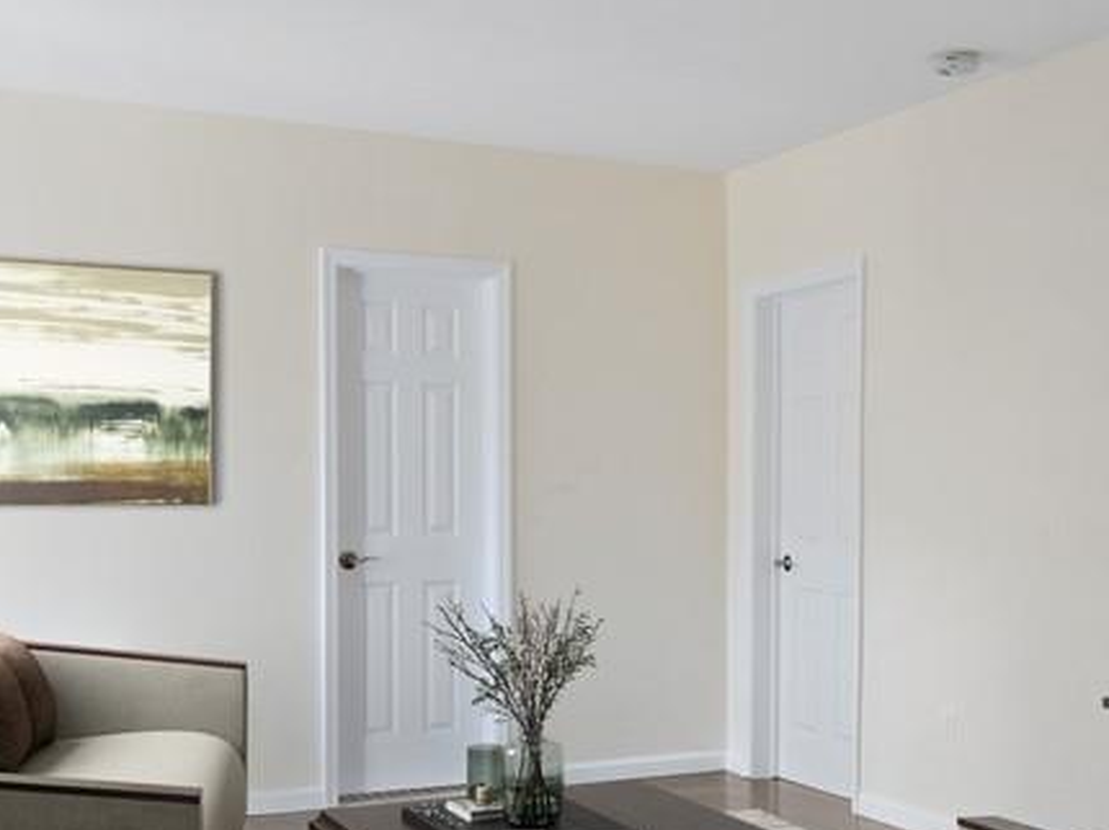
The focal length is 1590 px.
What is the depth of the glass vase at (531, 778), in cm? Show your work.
Edges: (538, 737), (534, 829)
True size ≈ 22.2 cm
Size in the image = √((538 - 534)² + (829 - 737)²) = 92 px
Distance = focal length · true size / size in the image = 1590 · 22.2 / 92 = 383.7 cm
